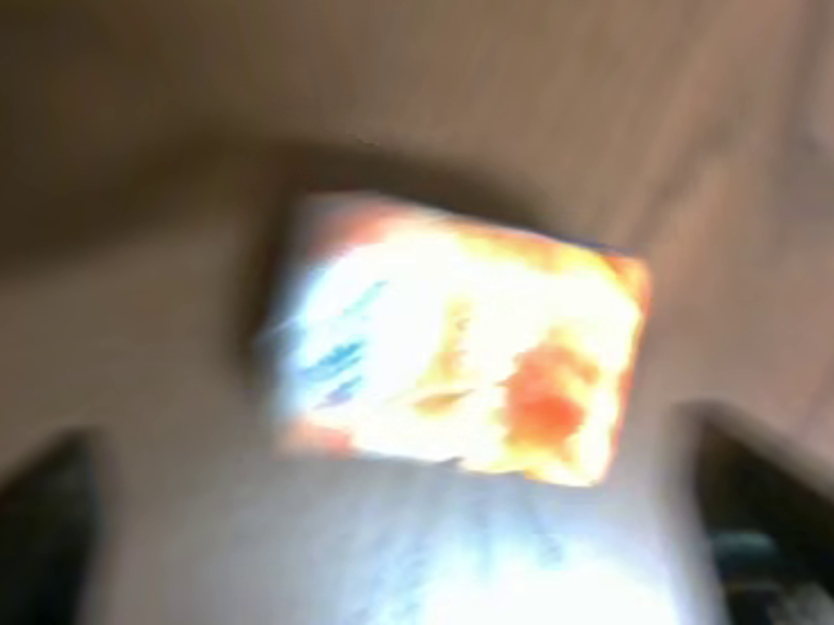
the small orange packet left-right offset from the fingertips (cm; count right as positive): +1.7
remaining TCP advance to the small orange packet (cm): 6.2
